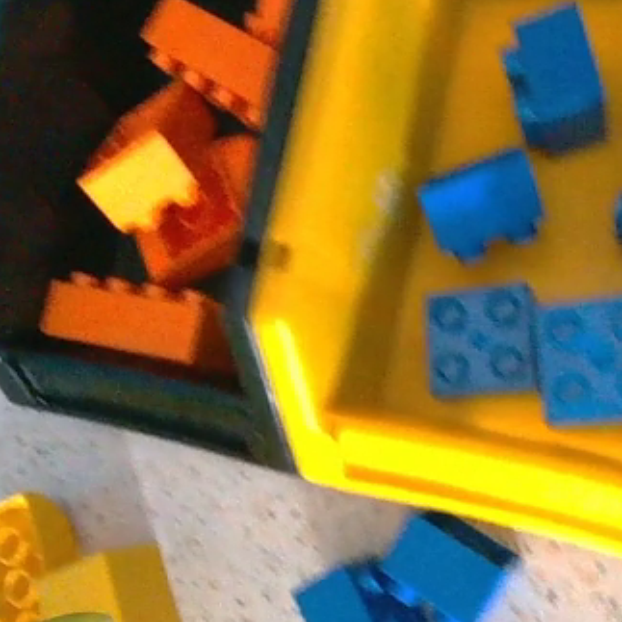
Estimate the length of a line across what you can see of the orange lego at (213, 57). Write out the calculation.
Real span: about 2.4 cm
Opposite edges: (196, 87), (232, 26)
Span in the image = sqrt((232 - 196)^2 + (87 - 26)^2) = 71 px
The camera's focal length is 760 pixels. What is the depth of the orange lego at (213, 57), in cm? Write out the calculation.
Depth = focal length * real span / span in the image = 760 * 2.4 / 71 = 25.7 cm
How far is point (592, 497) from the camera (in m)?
0.185
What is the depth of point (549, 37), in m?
0.212
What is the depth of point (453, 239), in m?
0.217
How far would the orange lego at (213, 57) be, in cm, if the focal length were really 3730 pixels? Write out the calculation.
Depth = focal length * real span / span in the image = 3730 * 2.4 / 71 = 126.1 cm
